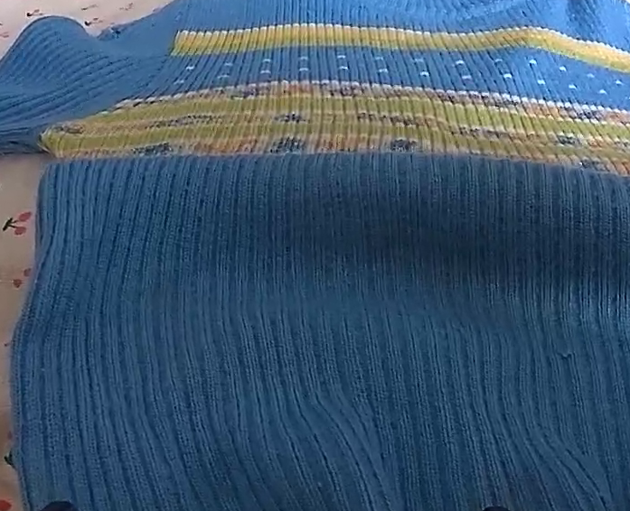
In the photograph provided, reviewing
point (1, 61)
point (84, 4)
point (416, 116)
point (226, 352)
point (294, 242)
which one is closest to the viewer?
point (226, 352)

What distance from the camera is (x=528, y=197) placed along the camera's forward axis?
0.687ft

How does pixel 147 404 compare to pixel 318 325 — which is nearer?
pixel 147 404

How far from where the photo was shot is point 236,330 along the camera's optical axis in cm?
20.0

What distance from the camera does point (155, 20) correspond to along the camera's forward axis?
36.4 centimetres

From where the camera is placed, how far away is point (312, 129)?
0.280m

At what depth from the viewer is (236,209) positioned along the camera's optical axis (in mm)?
221

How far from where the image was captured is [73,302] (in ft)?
0.641

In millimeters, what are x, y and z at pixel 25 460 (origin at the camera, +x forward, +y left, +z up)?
(164, 78, -54)

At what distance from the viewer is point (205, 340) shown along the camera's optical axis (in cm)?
19.7

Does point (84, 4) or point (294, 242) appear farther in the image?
point (84, 4)

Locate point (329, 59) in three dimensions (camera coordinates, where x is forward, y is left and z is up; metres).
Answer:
(0.329, -0.008, 0.099)

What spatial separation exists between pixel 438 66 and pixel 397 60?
0.021 metres

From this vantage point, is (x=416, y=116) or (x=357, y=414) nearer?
(x=357, y=414)

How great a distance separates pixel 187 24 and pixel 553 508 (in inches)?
12.06

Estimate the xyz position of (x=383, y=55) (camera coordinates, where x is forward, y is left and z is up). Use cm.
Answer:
(33.2, -3.5, 10.3)

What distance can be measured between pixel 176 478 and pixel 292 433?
33 millimetres

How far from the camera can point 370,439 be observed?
0.566 feet

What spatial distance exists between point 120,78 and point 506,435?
24.6 cm

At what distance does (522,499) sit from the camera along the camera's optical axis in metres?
0.159

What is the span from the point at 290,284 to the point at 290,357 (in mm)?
30

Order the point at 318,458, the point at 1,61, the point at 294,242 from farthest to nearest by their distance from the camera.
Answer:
the point at 1,61
the point at 294,242
the point at 318,458
